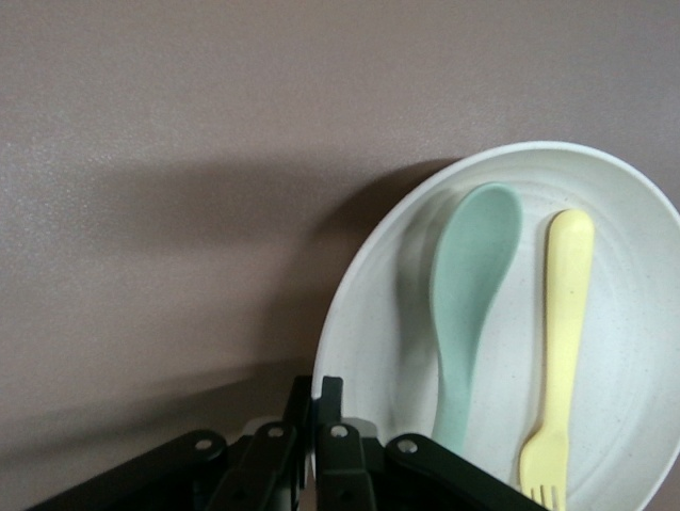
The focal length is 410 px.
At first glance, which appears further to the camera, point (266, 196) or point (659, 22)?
point (659, 22)

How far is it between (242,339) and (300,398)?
0.108 ft

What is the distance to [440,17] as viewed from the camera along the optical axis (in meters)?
0.167

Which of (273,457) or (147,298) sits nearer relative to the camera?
(273,457)

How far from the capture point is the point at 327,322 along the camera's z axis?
0.463 ft

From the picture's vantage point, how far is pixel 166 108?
0.140 metres

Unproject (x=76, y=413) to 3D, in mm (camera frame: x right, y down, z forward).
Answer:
(-91, 55, 142)

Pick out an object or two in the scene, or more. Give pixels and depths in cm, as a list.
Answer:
- plate (372,321): 15.8 cm
- spoon (468,300): 15.8 cm

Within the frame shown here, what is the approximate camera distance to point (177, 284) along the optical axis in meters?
0.147

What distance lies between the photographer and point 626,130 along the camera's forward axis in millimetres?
204

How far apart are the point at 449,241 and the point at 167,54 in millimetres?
116

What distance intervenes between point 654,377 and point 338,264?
0.165 metres

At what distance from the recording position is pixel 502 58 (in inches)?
6.99

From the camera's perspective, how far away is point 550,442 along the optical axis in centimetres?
18.5

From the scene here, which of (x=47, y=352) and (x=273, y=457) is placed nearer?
(x=273, y=457)

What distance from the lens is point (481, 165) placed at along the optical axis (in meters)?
0.148

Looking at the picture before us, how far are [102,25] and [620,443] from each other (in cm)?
27.6

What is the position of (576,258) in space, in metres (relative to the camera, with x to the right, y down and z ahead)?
(0.100, 0.001, 0.173)
